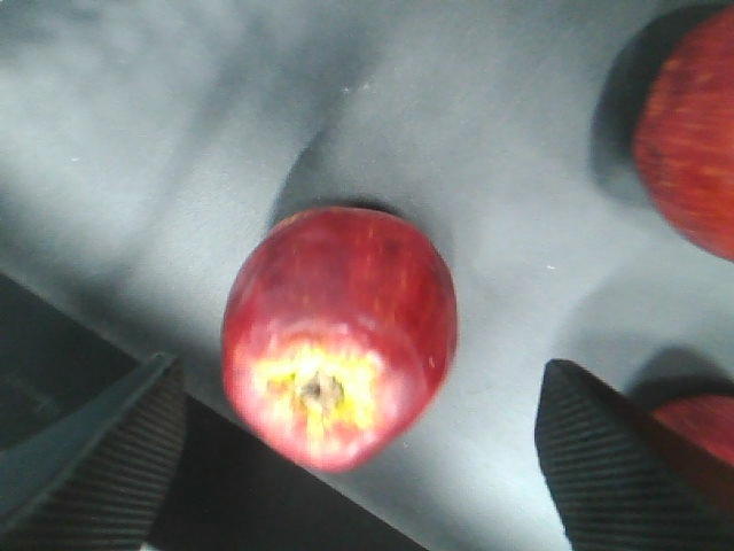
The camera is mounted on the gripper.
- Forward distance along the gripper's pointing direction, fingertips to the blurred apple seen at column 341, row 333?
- 3.5 cm
